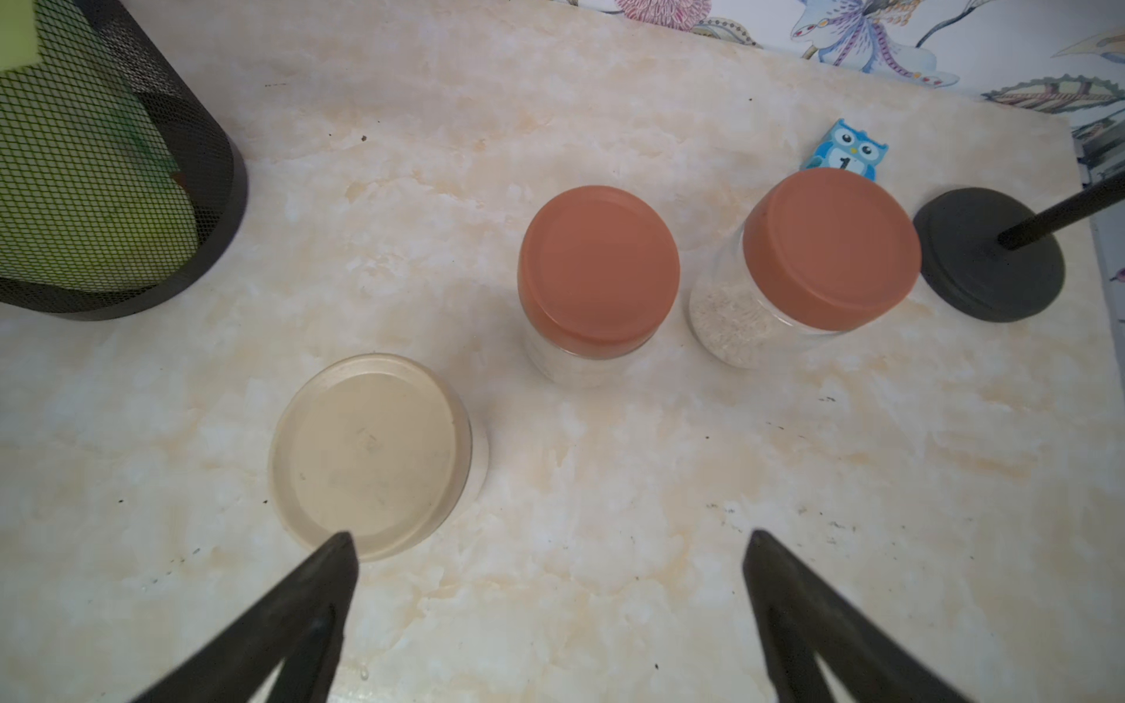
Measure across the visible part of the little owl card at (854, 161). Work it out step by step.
True size ≈ 5.2 cm
Endpoints: (821, 142), (875, 174)
Size in the image = √((875 - 821)² + (174 - 142)²) = 63 px
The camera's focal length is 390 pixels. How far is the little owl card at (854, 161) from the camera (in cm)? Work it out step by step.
Depth = focal length · true size / size in the image = 390 · 5.2 / 63 = 32.2 cm
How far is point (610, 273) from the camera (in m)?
0.195
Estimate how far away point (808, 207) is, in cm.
21.1
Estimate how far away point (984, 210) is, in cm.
33.3
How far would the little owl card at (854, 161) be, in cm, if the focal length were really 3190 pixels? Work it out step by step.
Depth = focal length · true size / size in the image = 3190 · 5.2 / 63 = 263.3 cm
